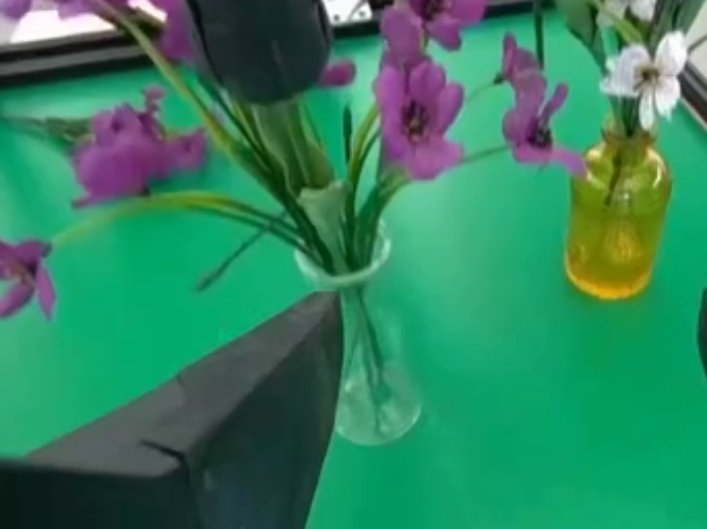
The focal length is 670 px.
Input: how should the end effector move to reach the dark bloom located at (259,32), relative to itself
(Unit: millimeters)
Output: 54 mm to the left / 40 mm up / 61 mm forward
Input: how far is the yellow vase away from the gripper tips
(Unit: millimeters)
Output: 331 mm
